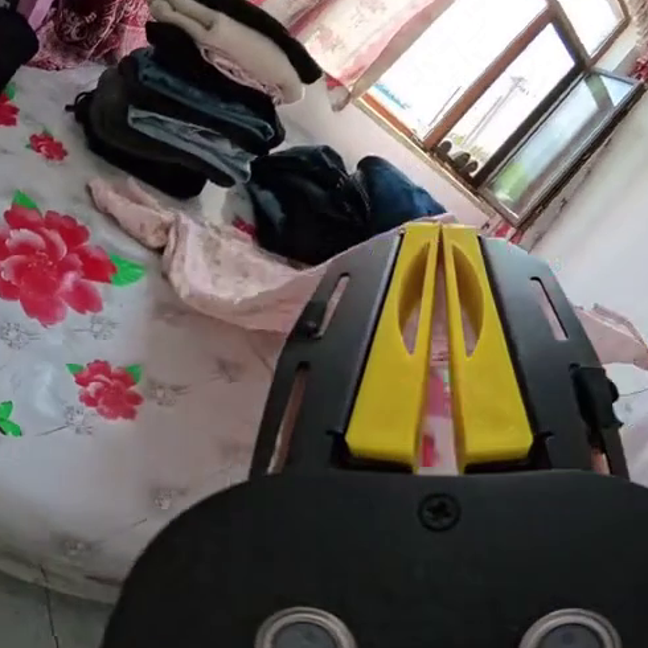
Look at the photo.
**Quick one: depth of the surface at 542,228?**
about 2.5 m

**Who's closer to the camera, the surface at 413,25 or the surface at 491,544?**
the surface at 491,544

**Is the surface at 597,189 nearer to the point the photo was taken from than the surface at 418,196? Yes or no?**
no

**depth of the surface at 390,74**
about 2.0 m

